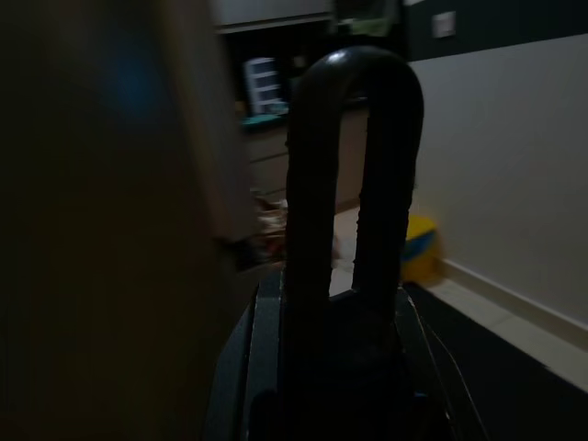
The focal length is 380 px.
(1) Give the depth of pixel (364, 342) relative to the camera.
Solution: ~0.077 m
(2) How far is pixel (458, 378) from me, looking through this camera?
Solution: ~0.075 m
(3) How far back from the lens is pixel (461, 390)?
Solution: ~0.072 m
